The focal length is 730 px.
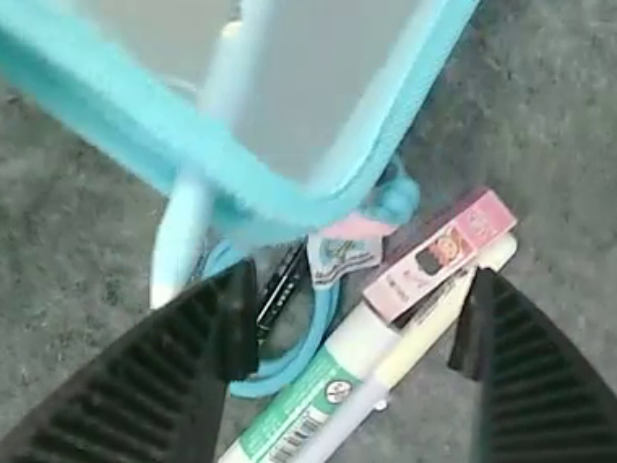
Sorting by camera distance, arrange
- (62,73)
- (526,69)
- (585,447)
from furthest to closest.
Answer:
(526,69) > (62,73) > (585,447)

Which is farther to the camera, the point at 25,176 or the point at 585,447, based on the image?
the point at 25,176

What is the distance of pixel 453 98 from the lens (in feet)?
0.87

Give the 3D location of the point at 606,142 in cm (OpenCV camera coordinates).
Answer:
(11.1, -3.3, 27.0)

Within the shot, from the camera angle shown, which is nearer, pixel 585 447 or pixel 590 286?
pixel 585 447

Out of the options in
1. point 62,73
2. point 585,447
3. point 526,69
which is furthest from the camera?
point 526,69

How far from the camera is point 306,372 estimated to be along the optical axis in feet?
0.89

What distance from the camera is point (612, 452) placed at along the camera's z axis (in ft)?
0.30

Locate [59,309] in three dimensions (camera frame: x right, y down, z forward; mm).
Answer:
(-92, 28, 275)

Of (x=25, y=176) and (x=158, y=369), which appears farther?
(x=25, y=176)

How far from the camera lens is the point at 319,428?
10.85 inches

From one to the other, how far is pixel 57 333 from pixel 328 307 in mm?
100

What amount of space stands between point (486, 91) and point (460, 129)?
17mm

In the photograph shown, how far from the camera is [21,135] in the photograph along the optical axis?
0.861 ft

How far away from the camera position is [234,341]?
124mm

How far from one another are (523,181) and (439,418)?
0.316 ft

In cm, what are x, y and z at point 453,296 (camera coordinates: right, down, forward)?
(5.4, 2.4, 27.4)

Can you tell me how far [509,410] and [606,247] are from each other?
0.657ft

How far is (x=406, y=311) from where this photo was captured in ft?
0.92

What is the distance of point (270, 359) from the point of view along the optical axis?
0.28m

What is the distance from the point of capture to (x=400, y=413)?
0.29 meters

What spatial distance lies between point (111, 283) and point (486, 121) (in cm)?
15.1

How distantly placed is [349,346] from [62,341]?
10.6cm
